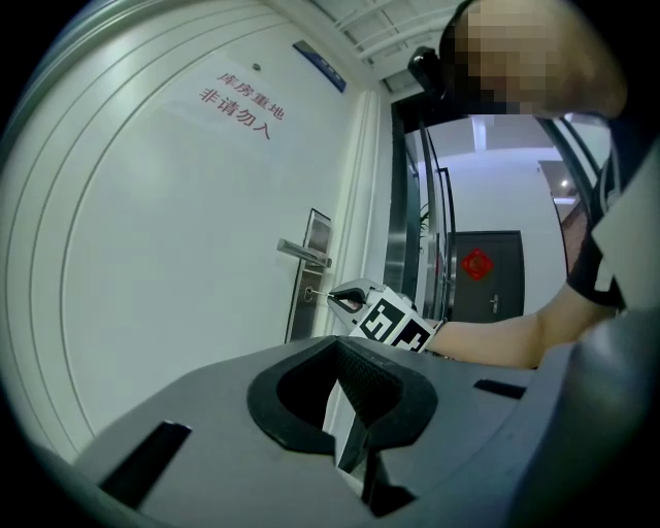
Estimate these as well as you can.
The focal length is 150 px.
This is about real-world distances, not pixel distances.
Give an estimate of the distance between pixel (217, 201) and pixel (304, 159). Tell me briefly.
As the crow flies, pixel (217, 201) to pixel (304, 159) is 243 millimetres.
Give me the difference in range between pixel (304, 159) and pixel (213, 248), the first being farther. Answer in a sentence.
Relative to the camera, pixel (304, 159) is deeper than pixel (213, 248) by 128 millimetres.
Compute the depth of pixel (217, 201) in camera coordinates. Tell me briefly.
Pixel (217, 201) appears at a camera distance of 223 millimetres.
Can you tell how far pixel (232, 316) is from the camera? Answer in a sentence.
In this image, the depth of pixel (232, 316) is roughly 250 millimetres.
Range to pixel (196, 337)? Tell me briefly.
The depth of pixel (196, 337) is 200 millimetres.
For this image, determine the depth of pixel (465, 173). Tell me briefly.
The scene depth at pixel (465, 173) is 3057 millimetres.
